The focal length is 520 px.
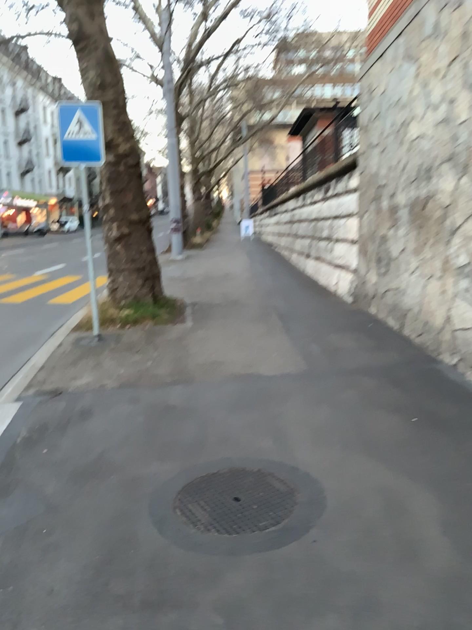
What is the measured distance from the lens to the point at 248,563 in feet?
7.59

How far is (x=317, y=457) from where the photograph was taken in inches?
128

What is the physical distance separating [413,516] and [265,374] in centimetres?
240

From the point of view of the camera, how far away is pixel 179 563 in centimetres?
235

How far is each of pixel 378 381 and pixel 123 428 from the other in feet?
7.06

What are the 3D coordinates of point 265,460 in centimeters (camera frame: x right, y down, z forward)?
(19, 94, 326)

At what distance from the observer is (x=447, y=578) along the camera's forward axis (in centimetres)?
217

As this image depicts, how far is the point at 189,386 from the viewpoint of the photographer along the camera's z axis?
4711 mm

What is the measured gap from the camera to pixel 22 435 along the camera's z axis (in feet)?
12.6

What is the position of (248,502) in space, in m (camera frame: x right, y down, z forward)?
(0.07, 1.03, 2.80)

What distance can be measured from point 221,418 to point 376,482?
1.37 metres

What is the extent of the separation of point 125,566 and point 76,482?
89 centimetres

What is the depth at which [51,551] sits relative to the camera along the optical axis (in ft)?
8.21

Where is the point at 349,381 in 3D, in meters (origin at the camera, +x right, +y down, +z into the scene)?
(0.98, 0.63, 4.51)

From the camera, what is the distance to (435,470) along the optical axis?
3018mm

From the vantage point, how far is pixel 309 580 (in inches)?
85.8

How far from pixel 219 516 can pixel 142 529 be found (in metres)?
0.38
